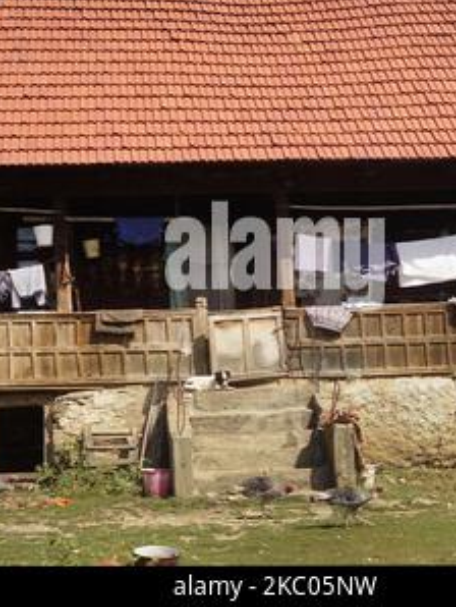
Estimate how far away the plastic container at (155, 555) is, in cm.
789.1
